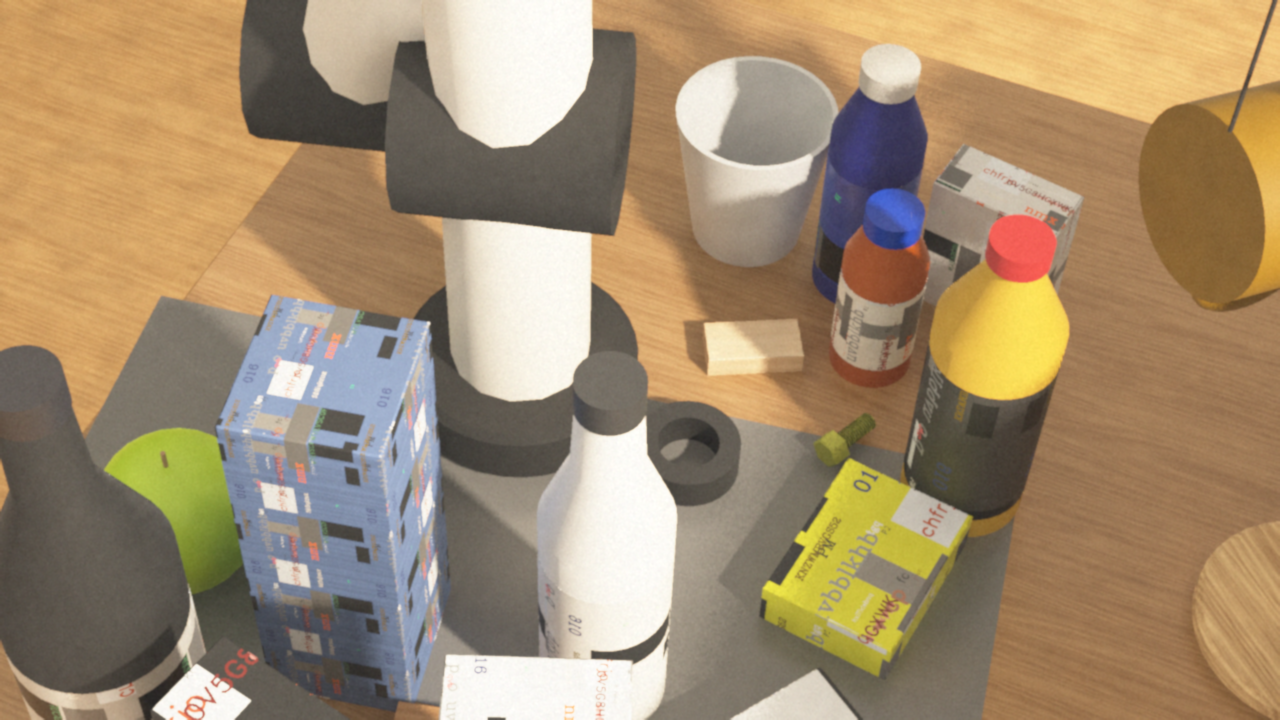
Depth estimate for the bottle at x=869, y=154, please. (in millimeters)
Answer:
1063
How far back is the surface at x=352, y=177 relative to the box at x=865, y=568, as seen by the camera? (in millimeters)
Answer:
195
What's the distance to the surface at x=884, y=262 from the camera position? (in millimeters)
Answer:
1048
